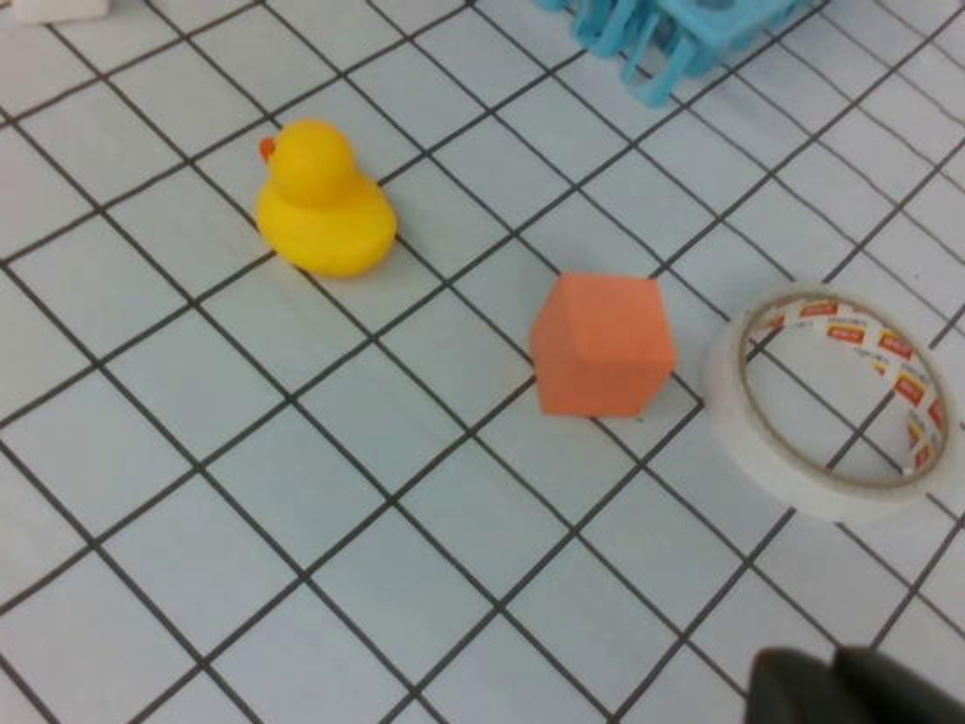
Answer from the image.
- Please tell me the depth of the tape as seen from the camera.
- 42.1 centimetres.
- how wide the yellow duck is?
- 4.2 centimetres.
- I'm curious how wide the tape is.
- 9.0 centimetres.
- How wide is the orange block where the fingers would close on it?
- 5.1 centimetres.
